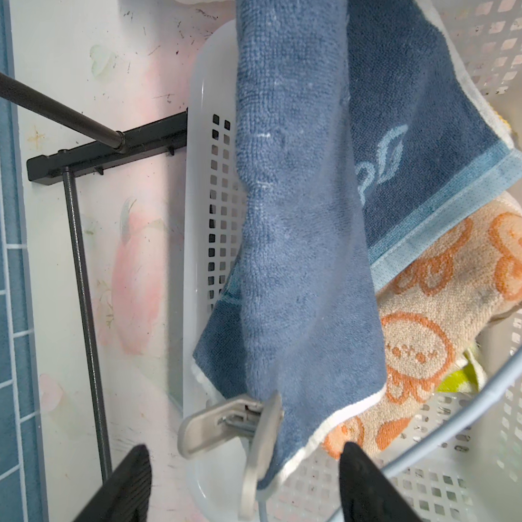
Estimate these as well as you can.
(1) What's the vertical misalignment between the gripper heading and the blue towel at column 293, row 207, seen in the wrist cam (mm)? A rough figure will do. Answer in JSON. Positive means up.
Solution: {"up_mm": 55}
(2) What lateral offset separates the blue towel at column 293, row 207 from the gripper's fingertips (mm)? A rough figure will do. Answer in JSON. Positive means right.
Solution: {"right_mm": 17}
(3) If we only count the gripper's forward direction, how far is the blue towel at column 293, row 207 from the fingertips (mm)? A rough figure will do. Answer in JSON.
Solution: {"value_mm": 46}
